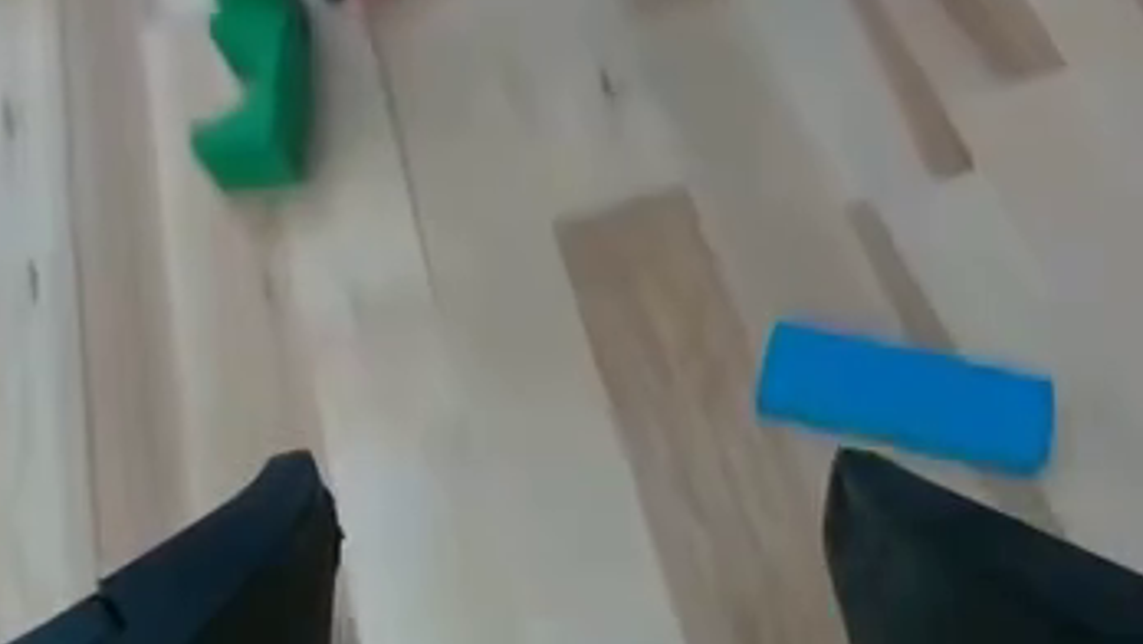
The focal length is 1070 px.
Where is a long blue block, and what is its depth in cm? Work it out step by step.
Position in the image: (967, 412)
Opposite edges: (762, 364), (1053, 431)
Size in the image = sqrt((1053 - 762)**2 + (431 - 364)**2) = 299 px
Actual size ~ 7.7 cm
Distance = focal length * actual size / size in the image = 1070 * 7.7 / 299 = 27.6 cm
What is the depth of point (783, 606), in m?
0.284
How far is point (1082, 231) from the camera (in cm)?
31.7
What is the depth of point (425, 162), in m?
0.371
